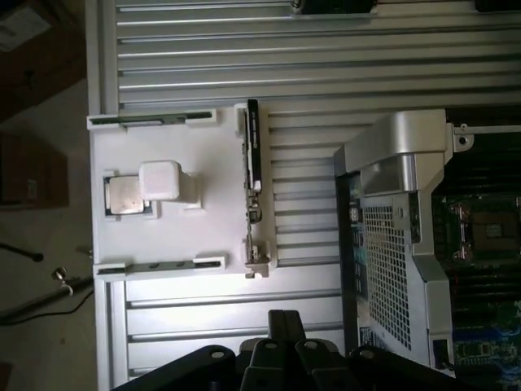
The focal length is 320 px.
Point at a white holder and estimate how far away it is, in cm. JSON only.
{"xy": [212, 236], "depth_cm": 37.6}
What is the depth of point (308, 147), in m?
0.39
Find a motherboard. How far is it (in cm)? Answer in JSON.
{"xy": [488, 236], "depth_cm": 37.0}
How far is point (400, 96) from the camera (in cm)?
39.6
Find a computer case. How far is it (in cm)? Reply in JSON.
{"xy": [391, 155], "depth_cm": 23.0}
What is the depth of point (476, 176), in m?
0.37
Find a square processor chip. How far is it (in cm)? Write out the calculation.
Location: (126, 195)
Opposite edges: (125, 176), (128, 214)
Size in the image = √((128 − 125)² + (214 − 176)²) = 38 px
True size ≈ 4.4 cm
Distance from the camera = focal length × true size / size in the image = 320 × 4.4 / 38 = 37.1 cm
